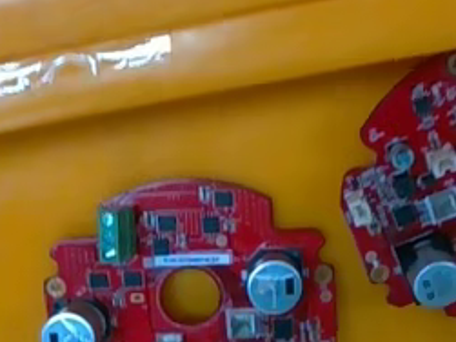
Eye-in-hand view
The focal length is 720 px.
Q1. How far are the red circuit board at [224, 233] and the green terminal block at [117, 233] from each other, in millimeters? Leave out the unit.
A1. 33

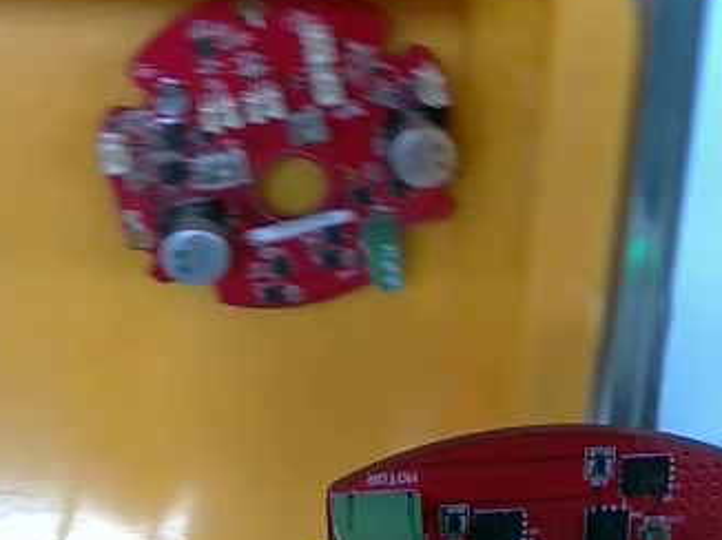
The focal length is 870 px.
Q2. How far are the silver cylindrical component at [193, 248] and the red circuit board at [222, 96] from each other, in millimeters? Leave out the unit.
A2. 39

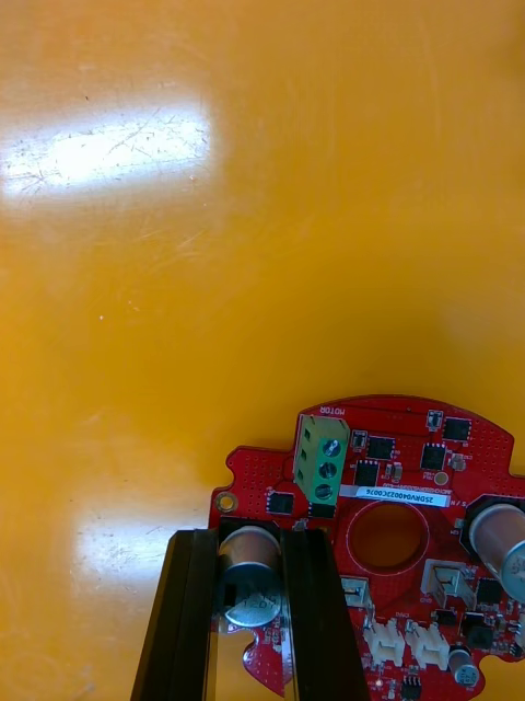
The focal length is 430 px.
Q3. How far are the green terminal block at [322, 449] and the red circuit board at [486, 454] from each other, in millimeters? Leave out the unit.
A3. 45

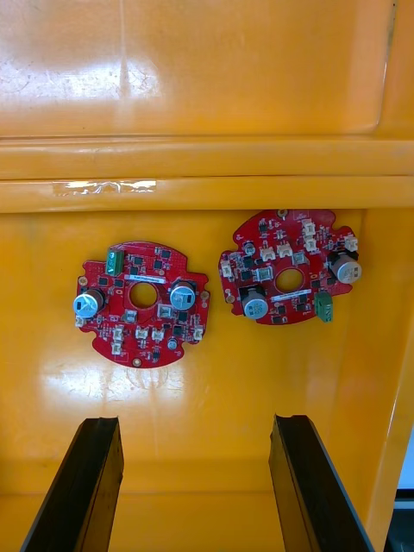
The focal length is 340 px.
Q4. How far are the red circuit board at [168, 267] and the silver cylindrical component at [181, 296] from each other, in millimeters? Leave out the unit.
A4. 24

